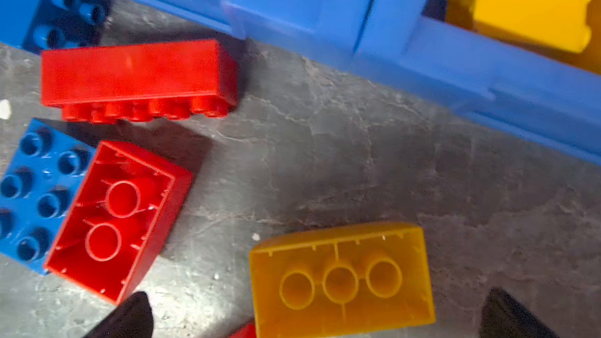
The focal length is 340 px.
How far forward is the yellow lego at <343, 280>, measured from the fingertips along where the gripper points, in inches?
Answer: about 1.0 inches
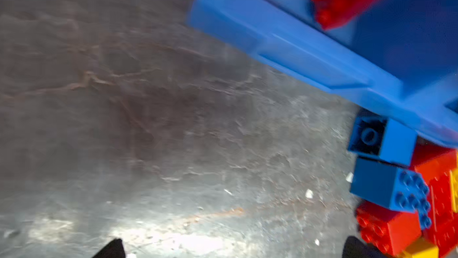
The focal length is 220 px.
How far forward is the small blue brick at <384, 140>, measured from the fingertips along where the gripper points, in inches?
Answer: about 3.6 inches
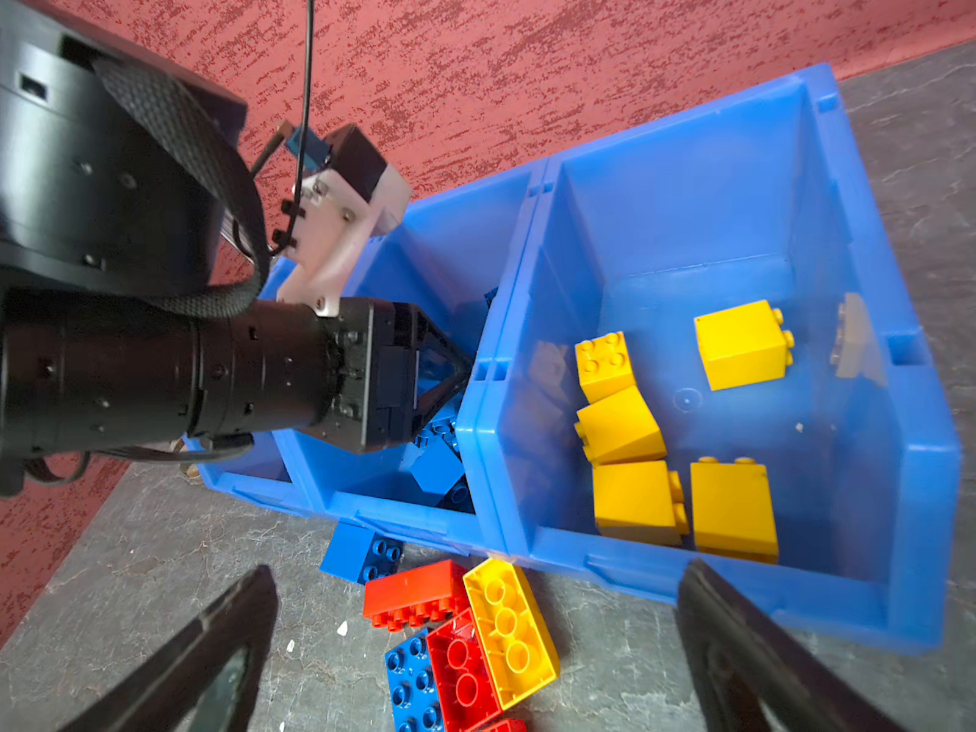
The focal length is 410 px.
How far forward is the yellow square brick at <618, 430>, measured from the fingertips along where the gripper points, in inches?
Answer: about 5.3 inches
